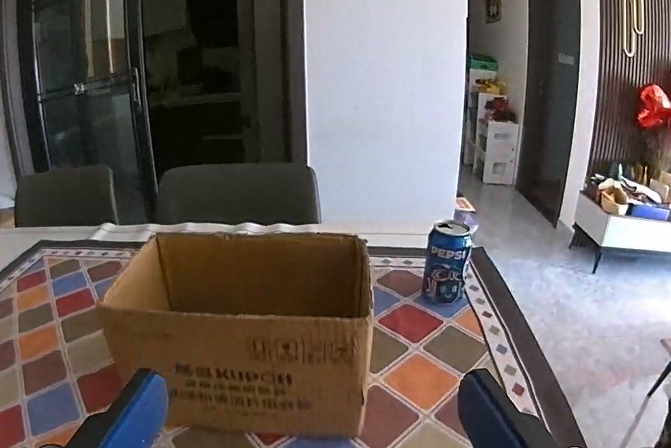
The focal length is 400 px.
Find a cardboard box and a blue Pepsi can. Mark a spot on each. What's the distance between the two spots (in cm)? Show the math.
Cardboard box: at (254, 327), depth ≈ 29.3 cm
Blue Pepsi can: at (449, 248), depth ≈ 51.1 cm
Offset across the image ≈ 23.3 cm
Depth offset = 51.1 − 29.3 = 21.8 cm
Distance = √(offset across the image² + depth offset²) = √(23.3² + 21.8²) = 31.9 cm
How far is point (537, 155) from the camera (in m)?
2.99
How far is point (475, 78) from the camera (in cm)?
348.0
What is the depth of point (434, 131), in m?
1.42
